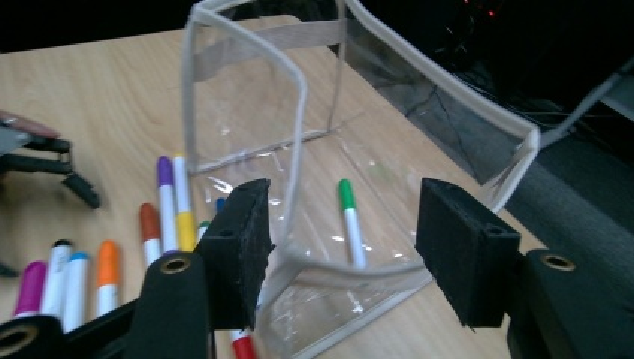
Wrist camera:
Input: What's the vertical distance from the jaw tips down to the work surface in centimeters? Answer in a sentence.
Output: The tool tip's height over the work surface is 23.2 centimeters.
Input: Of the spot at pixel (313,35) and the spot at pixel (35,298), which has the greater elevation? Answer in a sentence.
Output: The one that's higher is the spot at pixel (313,35).
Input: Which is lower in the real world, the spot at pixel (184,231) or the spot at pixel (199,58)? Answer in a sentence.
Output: The one that's lower is the spot at pixel (184,231).
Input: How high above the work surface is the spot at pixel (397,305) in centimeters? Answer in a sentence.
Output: Measured up from the work surface, the spot at pixel (397,305) is at 0.0 centimeters.
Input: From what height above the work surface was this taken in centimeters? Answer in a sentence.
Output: The camera is 32.2 centimeters above the work surface.
